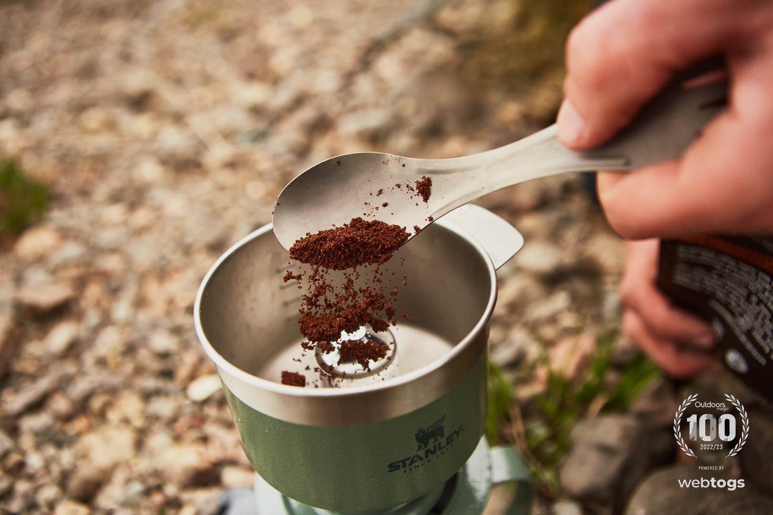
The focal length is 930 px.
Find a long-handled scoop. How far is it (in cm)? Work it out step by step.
Pixel: (484, 169)
Edges: (274, 215), (722, 104)
Size in the image = sqrt((722 - 274)^2 + (215 - 104)^2) = 462 px
Real size ≈ 16.5 cm
Depth = focal length * real size / size in the image = 930 * 16.5 / 462 = 33.2 cm
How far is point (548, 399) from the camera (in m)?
0.456
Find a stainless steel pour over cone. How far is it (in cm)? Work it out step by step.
Pixel: (368, 411)
Edges: (235, 421), (521, 245)
Size in the image = sqrt((521 - 235)^2 + (421 - 245)^2) = 336 px
Real size ≈ 11.0 cm
Depth = focal length * real size / size in the image = 930 * 11.0 / 336 = 30.4 cm
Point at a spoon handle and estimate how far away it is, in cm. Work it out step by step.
Pixel: (614, 154)
Edges: (420, 170), (724, 106)
Size in the image = sqrt((724 - 420)^2 + (170 - 106)^2) = 311 px
Real size ≈ 10.8 cm
Depth = focal length * real size / size in the image = 930 * 10.8 / 311 = 32.3 cm
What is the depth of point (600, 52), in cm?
30.3
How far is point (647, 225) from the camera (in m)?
0.320
